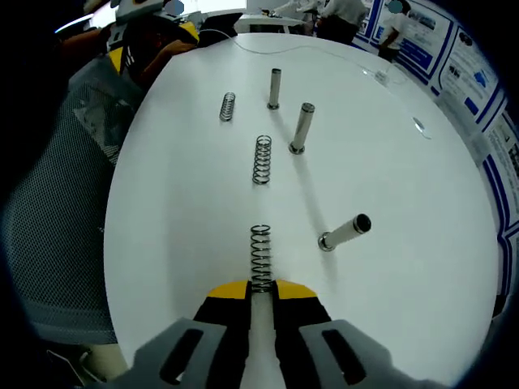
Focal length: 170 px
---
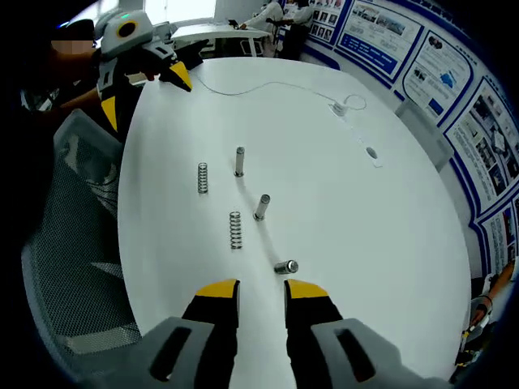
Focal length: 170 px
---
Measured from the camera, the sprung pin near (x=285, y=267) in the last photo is 18 cm away.
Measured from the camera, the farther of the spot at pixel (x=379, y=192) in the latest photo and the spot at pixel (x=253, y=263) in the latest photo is the spot at pixel (x=379, y=192) in the latest photo.
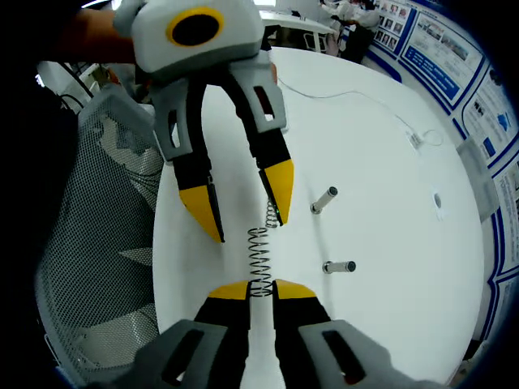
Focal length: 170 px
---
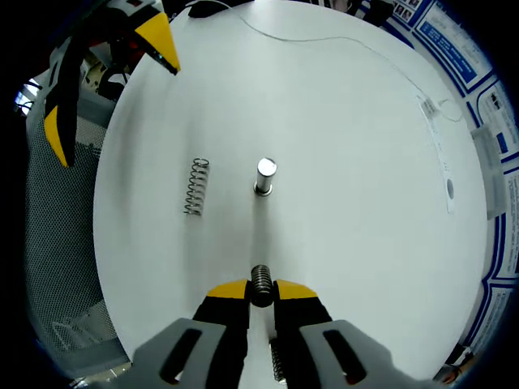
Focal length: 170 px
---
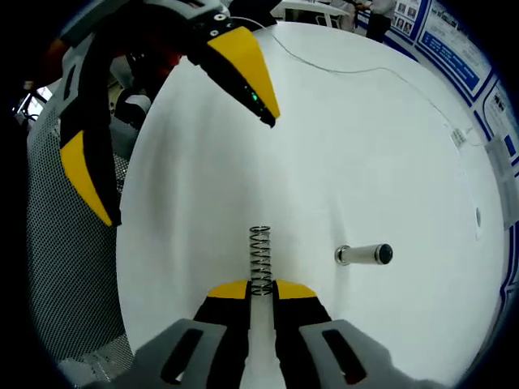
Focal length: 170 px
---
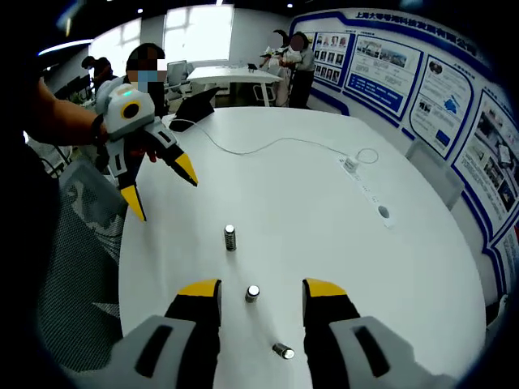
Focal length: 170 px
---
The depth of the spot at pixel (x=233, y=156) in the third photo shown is 25 cm.
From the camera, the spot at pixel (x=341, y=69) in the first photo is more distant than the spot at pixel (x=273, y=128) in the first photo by 12 cm.
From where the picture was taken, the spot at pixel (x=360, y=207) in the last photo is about 37 cm away.
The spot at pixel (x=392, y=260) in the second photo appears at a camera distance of 25 cm.
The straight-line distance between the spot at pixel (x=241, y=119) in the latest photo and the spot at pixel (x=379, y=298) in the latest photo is 70 cm.
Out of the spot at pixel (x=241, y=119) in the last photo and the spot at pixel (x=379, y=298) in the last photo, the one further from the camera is the spot at pixel (x=241, y=119) in the last photo.
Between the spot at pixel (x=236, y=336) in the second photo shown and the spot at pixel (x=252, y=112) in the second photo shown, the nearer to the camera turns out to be the spot at pixel (x=236, y=336) in the second photo shown.
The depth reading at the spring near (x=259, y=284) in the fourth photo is 11 cm.
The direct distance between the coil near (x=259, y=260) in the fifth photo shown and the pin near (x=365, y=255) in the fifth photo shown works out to 8 cm.
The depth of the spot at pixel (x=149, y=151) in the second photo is 28 cm.
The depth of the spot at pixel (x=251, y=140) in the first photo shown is 18 cm.
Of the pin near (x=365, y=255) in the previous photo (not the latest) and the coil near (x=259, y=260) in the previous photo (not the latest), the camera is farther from the coil.
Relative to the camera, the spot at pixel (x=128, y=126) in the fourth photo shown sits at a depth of 16 cm.
